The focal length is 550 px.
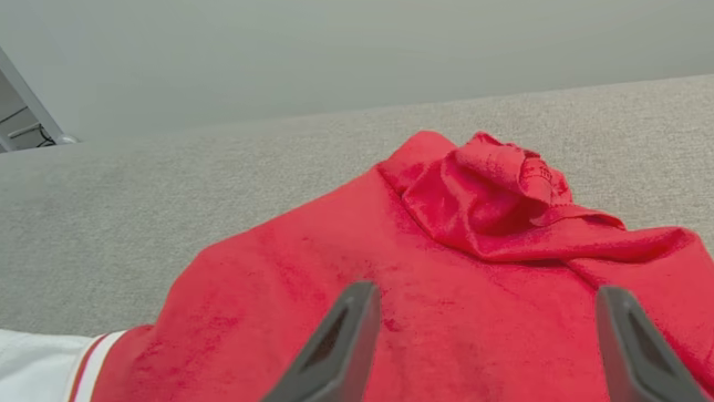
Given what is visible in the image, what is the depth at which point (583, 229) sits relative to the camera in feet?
0.727

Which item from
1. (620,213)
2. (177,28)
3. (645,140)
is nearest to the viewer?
(620,213)

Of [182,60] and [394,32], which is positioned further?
[182,60]

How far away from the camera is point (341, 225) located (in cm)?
28.3

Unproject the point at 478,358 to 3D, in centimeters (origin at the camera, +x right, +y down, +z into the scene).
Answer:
(4.4, 5.7, 19.0)

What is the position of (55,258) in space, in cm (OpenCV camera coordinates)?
(-18.8, 3.8, 38.3)

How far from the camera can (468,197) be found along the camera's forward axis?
24.4cm

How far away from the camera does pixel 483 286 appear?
0.218 m

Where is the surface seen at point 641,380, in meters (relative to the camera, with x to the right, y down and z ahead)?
(0.042, 0.027, 0.073)

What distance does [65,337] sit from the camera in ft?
0.971

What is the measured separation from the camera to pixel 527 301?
0.207 meters

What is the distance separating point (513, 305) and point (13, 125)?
73.45 inches

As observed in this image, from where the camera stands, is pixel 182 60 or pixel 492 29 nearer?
pixel 492 29

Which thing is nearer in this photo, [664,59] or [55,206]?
[55,206]

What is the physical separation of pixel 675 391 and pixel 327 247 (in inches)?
8.26

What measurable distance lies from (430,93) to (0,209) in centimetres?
43.9

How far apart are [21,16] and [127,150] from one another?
0.402 metres

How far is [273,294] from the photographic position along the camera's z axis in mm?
261

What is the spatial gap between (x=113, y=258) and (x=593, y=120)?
0.323m

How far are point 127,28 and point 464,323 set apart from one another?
2.234ft

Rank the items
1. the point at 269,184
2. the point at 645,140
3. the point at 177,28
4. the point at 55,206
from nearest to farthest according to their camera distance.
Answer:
the point at 645,140 → the point at 269,184 → the point at 55,206 → the point at 177,28

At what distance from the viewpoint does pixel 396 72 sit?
678 mm

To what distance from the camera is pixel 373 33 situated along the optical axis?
25.81 inches
